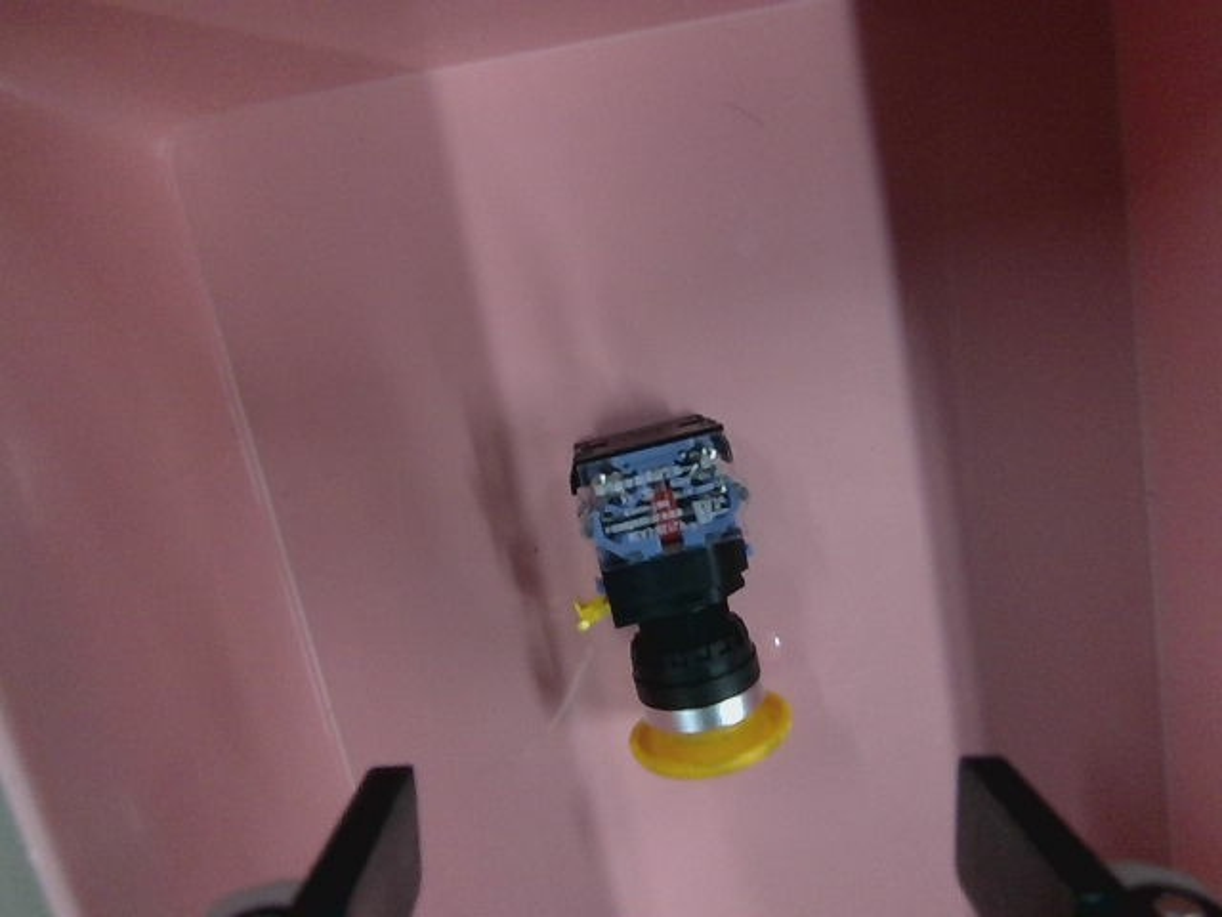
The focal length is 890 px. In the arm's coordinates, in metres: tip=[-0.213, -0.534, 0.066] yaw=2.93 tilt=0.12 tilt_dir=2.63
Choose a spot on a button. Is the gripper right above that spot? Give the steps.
Button: pixel (678, 581)
Going straight down, the gripper lands at: (652, 701)
Gap right in the image ≈ 0.006 m
Gap up in the image ≈ 0.028 m
Image right, in the arm's axes = (cos(yaw), sin(yaw)) = (cos(2.93), sin(2.93)) = (-0.978, 0.210)
Image up, in the arm's axes = (-sin(yaw), cos(yaw)) = (-0.210, -0.978)
Move = gap right × image right + gap up × image up = 0.006 × (-0.978, 0.210) + 0.028 × (-0.210, -0.978) = (-0.012, -0.026) m
New position = tip + move = (-0.213, -0.534) + (-0.012, -0.026) = (-0.225, -0.560) m
Length of the move = √((-0.012)² + (-0.026)²) = 0.029 m
Lined up (within 0.02 m)? 0.029 ≥ 0.02, so no
